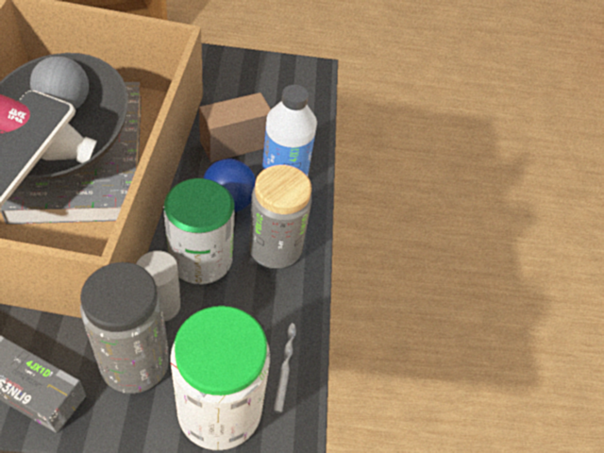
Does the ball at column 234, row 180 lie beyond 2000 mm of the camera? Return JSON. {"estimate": false}
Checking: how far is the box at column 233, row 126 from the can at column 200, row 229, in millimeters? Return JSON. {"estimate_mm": 210}
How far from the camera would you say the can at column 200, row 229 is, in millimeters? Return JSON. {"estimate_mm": 663}
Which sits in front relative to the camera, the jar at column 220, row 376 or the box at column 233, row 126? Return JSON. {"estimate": "jar"}
